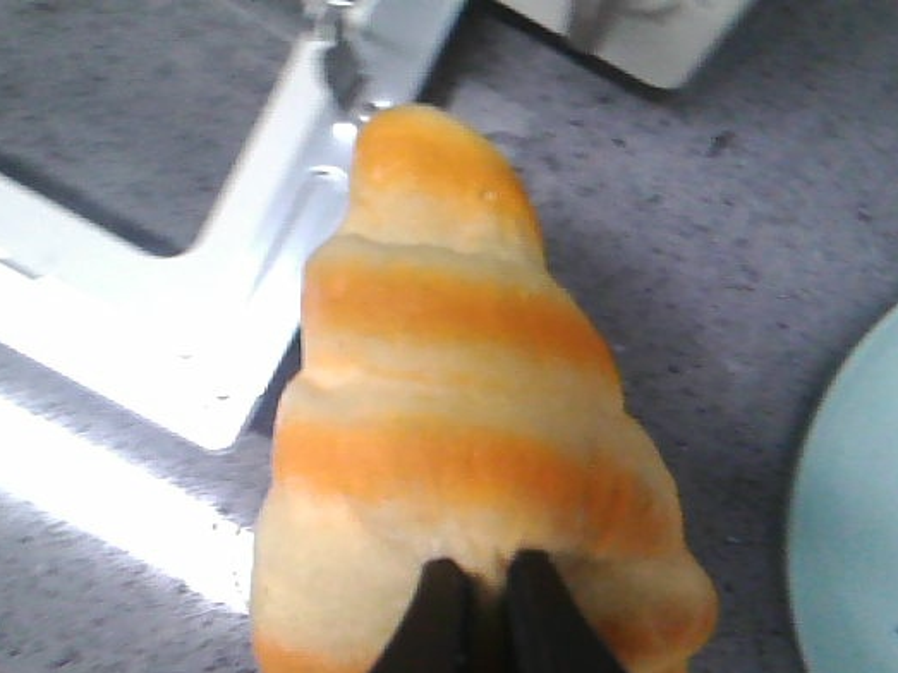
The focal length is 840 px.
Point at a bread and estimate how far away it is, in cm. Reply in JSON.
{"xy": [455, 424], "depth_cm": 11.7}
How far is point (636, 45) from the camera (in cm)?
23.5
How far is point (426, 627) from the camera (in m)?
0.093
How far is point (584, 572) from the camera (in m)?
0.122
